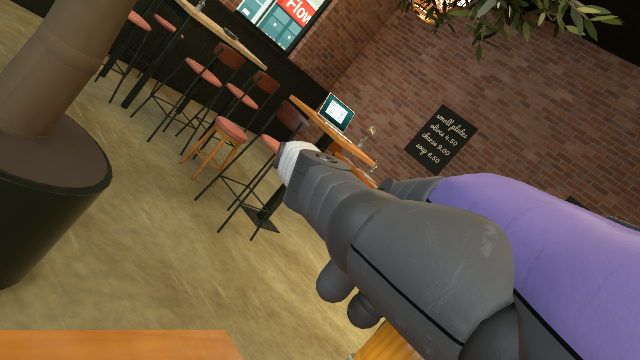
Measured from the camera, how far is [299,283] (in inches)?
151.36

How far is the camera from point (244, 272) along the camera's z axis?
3308mm

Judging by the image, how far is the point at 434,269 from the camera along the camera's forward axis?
0.09 metres

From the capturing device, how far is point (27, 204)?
1.52 meters

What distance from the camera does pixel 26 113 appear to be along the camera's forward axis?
5.352 ft

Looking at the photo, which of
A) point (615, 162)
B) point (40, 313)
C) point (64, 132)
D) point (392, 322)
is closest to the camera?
point (392, 322)

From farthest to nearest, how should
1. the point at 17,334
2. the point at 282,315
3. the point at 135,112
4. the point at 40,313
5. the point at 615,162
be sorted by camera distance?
the point at 615,162 → the point at 135,112 → the point at 282,315 → the point at 40,313 → the point at 17,334

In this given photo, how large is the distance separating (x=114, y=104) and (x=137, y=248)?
213.5 cm

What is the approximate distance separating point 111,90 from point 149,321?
9.961 ft

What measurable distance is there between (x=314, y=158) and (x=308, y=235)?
5051mm

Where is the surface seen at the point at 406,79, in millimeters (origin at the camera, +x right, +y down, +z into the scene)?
(1375, -1598, 7652)

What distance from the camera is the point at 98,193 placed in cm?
176.5

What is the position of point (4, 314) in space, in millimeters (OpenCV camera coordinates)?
(-1105, 471, 1686)

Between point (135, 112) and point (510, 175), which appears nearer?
point (135, 112)

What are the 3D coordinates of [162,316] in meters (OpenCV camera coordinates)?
(-0.749, 0.649, 2.289)

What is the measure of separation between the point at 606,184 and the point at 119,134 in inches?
216.10

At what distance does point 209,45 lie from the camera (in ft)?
20.70

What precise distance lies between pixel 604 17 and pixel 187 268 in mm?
2409

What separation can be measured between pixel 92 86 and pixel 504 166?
5096mm

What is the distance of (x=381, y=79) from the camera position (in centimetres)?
788.8

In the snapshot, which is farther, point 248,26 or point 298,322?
point 248,26

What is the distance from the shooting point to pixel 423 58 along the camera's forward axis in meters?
7.59

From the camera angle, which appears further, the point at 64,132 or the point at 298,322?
the point at 298,322
